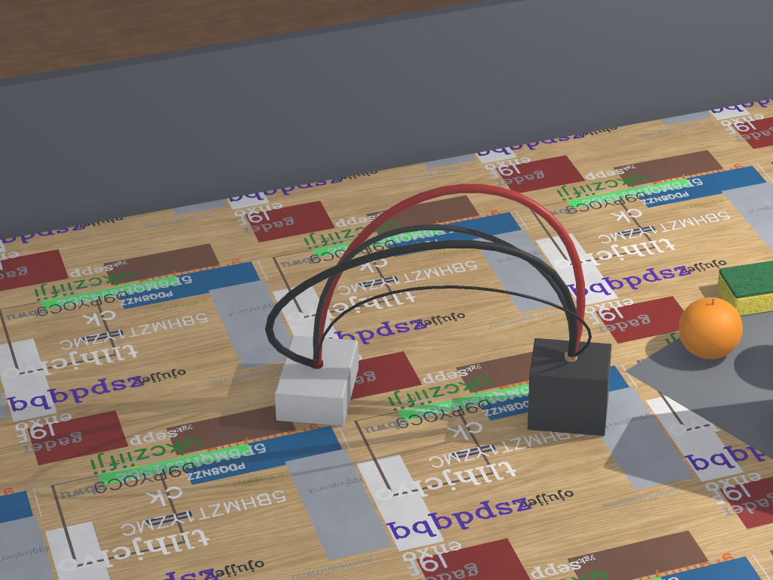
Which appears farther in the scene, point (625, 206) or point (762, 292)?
point (625, 206)

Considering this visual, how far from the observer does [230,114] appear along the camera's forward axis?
2.980 m

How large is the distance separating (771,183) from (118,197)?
0.942 m

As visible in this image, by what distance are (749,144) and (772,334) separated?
48.0cm

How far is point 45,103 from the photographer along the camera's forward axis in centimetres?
287.9

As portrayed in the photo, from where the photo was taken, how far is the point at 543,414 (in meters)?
2.597

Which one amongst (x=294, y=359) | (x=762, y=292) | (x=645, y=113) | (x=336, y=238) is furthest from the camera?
(x=645, y=113)

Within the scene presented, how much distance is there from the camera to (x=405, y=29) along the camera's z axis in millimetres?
2993

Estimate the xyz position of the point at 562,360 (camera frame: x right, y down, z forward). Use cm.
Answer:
(21.5, 8.6, 258.4)

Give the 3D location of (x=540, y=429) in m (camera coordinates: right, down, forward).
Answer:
(0.190, 0.172, 2.610)

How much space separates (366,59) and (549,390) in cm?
66.0

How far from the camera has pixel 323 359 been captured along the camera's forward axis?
2662 mm

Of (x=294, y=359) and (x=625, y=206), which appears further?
(x=625, y=206)

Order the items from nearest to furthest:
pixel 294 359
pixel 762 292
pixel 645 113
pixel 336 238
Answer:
1. pixel 294 359
2. pixel 762 292
3. pixel 336 238
4. pixel 645 113

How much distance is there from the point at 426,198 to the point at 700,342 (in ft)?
1.423

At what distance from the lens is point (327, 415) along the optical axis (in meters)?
2.618

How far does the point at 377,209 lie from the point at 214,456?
583 mm

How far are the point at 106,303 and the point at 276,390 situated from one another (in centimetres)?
35.6

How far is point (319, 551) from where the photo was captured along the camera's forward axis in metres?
2.439

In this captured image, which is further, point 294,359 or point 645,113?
point 645,113

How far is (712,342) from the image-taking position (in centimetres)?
268.4

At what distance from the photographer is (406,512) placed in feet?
8.179

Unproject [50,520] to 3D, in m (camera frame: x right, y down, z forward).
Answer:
(-0.395, 0.272, 2.489)
